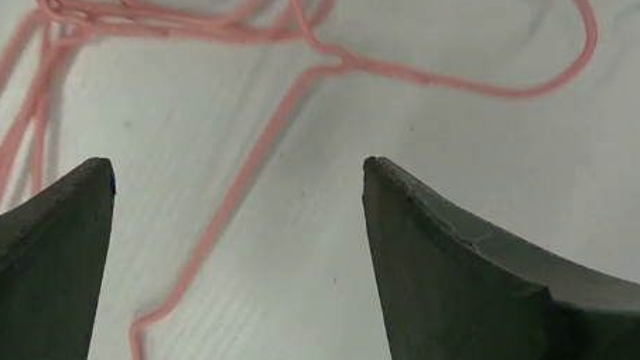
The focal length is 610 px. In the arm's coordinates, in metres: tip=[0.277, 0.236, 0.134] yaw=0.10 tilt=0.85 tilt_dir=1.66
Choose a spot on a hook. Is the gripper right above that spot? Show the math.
Hook: at (592, 27)
Going straight down, the gripper lands at: (238, 125)
Error right in the image ≈ 0.160 m
Error up in the image ≈ 0.043 m
Image right, in the arm's axes = (cos(yaw), sin(yaw)) = (cos(0.10), sin(0.10)) = (0.995, 0.100)
Image up, in the arm's axes = (-sin(yaw), cos(yaw)) = (-0.100, 0.995)
Move = error right × image right + error up × image up = 0.160 × (0.995, 0.100) + 0.043 × (-0.100, 0.995) = (0.155, 0.059) m
Target = tip + move = (0.277, 0.236) + (0.155, 0.059) = (0.432, 0.295) m
Distance to move = √(0.155² + 0.059²) = 0.166 m
Lined up (within 0.02 m)? 0.166 ≥ 0.02, so no
